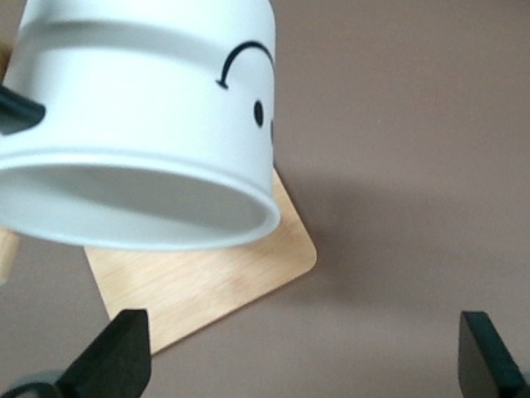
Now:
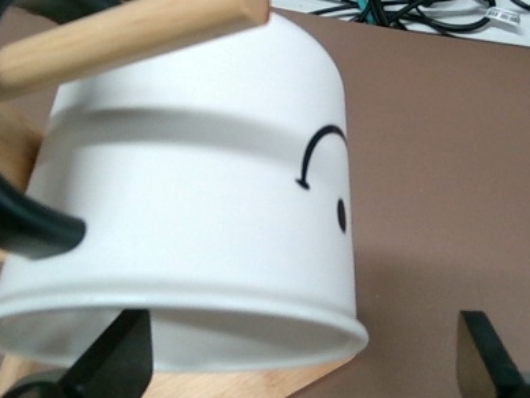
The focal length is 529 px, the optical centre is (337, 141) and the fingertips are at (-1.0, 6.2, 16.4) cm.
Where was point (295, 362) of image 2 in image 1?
[229, 240]
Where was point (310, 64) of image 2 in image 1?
out of view
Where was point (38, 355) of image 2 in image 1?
[19, 220]
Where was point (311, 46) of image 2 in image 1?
out of view
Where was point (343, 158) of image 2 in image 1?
[266, 69]
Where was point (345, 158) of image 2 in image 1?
[269, 70]
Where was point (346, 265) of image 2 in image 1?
[262, 152]
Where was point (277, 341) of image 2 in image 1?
[210, 220]
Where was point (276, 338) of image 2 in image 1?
[208, 216]
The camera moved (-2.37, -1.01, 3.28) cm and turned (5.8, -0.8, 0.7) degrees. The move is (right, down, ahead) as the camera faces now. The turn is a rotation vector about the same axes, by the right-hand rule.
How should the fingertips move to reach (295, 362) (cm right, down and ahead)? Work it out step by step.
In image 1: (229, 240)
Lens distortion: small
Without the rotation = (229, 240) rotated by (-5.8, 0.8, -0.7) degrees = (236, 298)
Disparity in y = 298 - 362 = -64 px
Pixels from centre = 298 - 141 = 157 px
Depth = (focal length × move down - pixels from centre × move ahead) / disparity = (529 × (-1.01) - 157 × 3.28) / (-64) = (-534.29 - 514.96) / (-64) = -1049.25 / (-64) = 16.4 cm
Right of the camera = (x - centre x) × depth / focal length = (295 - 337) × 16.4 / 529 = -1.3 cm
Down from the camera = (y - centre y) × depth / focal length = (362 - 141) × 16.4 / 529 = 6.9 cm
From the fingertips = (right, down, depth) - fingertips = (-1.3, 6.9, 16.4) - (-1.0, 6.2, 16.4) = (-0.3, 0.7, 0.0) cm
Is that point where the fingertips would close? yes
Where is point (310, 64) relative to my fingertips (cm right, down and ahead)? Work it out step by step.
In image 1: out of view, so can't triangulate
Depth ≈ 14.5 cm
Right of the camera = (x - centre x) × depth / focal length = (310 - 337) × 14.5 / 529 = -0.7 cm
Down from the camera = (y - centre y) × depth / focal length = (64 - 141) × 14.5 / 529 = -2.1 cm
From the fingertips = (right, down, depth) - fingertips = (-0.7, -2.1, 14.5) - (-1.0, 6.2, 16.4) = (0.3, -8.3, -1.9) cm
Is that point where the fingertips would close? no
